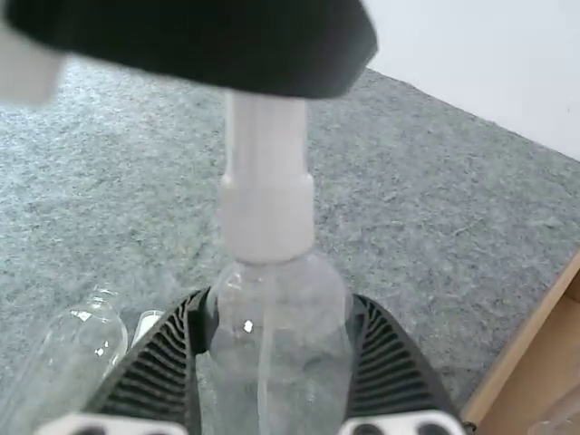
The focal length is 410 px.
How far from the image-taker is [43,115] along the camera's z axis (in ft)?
1.185

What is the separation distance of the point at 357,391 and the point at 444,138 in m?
0.344

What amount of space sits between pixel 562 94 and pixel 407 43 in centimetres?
16.5

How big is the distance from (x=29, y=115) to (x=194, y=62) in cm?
35.7

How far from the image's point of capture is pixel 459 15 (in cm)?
40.2

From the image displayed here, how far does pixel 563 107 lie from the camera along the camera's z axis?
0.374 metres

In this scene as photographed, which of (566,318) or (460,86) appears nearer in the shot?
(566,318)

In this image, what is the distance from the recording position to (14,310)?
236mm

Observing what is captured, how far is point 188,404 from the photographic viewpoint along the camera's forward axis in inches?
3.43

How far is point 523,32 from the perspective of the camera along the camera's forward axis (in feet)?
1.211

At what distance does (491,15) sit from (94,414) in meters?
0.436

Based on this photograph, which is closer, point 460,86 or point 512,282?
point 512,282

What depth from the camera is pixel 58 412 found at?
20.1 centimetres

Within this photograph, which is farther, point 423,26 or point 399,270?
point 423,26

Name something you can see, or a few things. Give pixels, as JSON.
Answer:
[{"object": "uncapped clear bottle", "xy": [68, 358]}]

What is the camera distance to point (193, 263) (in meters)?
0.266

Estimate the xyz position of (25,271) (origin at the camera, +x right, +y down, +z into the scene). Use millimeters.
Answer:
(-169, 33, 253)

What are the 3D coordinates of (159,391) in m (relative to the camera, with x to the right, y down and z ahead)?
(-0.030, 0.037, 0.088)
